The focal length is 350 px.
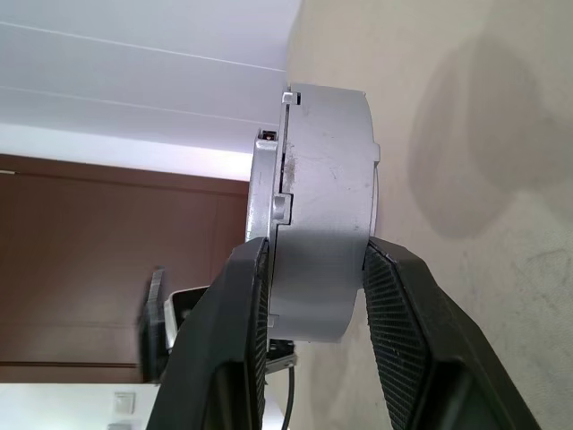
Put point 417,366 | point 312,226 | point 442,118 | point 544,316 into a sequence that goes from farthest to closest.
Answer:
point 442,118, point 544,316, point 312,226, point 417,366

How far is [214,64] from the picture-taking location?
0.843m

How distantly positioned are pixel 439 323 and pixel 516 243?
0.109 metres

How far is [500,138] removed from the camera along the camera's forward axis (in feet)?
0.526

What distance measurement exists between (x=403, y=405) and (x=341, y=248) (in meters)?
0.039

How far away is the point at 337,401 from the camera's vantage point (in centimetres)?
32.1

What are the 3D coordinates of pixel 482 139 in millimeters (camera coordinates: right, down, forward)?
(98, -37, 171)

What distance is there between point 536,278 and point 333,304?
0.304 feet

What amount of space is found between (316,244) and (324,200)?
0.012 metres

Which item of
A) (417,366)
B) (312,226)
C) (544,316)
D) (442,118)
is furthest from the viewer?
(442,118)

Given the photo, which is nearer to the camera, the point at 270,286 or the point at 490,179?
the point at 270,286

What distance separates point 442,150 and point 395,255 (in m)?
0.146

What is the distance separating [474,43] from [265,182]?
0.150 metres

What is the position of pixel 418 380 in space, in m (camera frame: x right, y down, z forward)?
(0.024, 0.029, 0.062)

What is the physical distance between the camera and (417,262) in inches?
3.07

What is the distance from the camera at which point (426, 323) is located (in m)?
0.064

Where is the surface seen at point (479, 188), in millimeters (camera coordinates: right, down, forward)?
(96, -13, 171)

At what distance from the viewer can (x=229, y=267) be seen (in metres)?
0.076

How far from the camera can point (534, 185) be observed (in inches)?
5.55

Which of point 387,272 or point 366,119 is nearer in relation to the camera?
point 387,272

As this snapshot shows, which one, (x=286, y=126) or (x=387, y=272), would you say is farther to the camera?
(x=286, y=126)

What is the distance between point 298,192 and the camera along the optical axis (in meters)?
0.094

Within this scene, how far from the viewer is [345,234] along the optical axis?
93 mm
